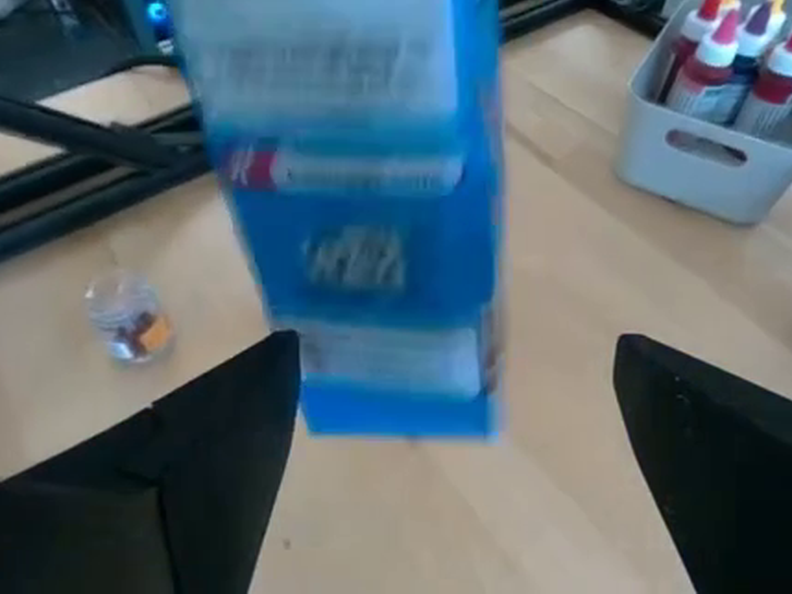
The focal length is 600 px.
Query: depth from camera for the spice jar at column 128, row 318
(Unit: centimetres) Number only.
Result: 36.1
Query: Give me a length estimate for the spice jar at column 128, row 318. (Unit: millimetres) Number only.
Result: 61
